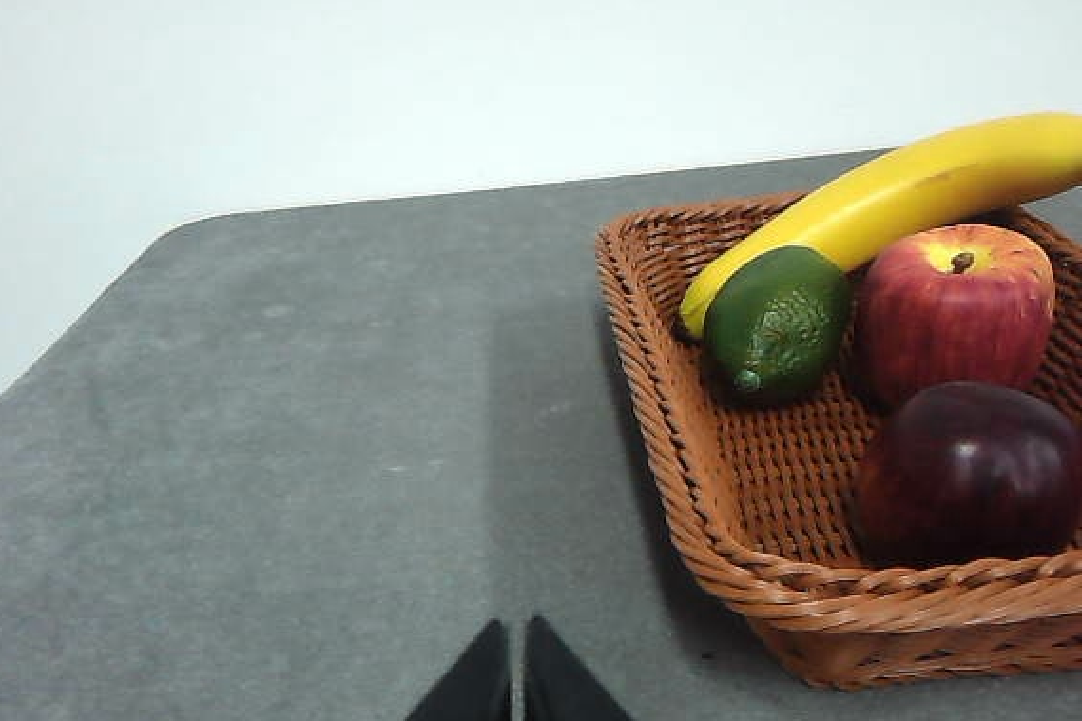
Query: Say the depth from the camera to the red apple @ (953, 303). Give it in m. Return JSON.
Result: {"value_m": 0.308}
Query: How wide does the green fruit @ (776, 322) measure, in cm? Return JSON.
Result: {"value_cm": 5.2}
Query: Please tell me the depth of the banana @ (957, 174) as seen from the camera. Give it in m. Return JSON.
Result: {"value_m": 0.378}
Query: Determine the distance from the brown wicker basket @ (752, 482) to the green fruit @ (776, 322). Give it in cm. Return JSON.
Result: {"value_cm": 6.4}
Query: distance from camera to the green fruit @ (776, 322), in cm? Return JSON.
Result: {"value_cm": 33.9}
